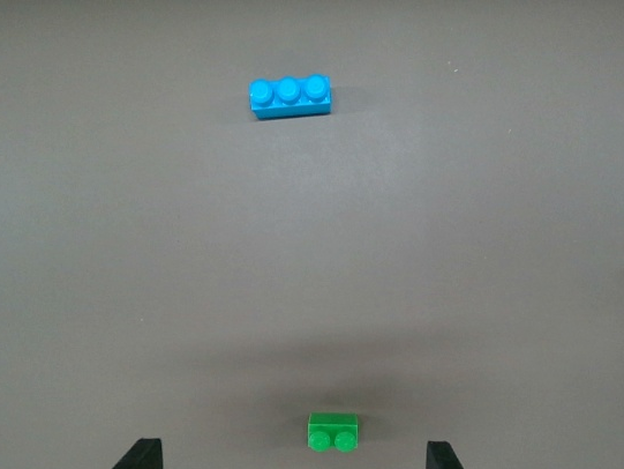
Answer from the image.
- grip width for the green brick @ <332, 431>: 45 millimetres.
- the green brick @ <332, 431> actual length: 63 millimetres.
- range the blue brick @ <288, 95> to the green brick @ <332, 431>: 405 millimetres.
